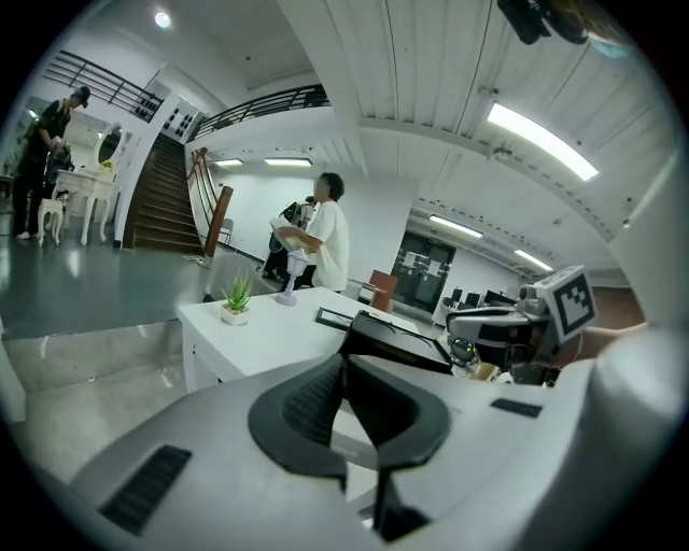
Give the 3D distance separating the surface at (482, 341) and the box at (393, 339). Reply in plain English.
Around 0.7 ft.
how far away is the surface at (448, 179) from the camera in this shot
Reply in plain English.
Depth: 7.6 ft.
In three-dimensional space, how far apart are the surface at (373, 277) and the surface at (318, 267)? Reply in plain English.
The distance is about 6.2 ft.
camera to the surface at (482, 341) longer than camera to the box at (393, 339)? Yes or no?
no
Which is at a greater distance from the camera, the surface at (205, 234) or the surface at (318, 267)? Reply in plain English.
I think the surface at (205, 234).
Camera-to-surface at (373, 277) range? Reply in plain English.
Roughly 9.5 ft.
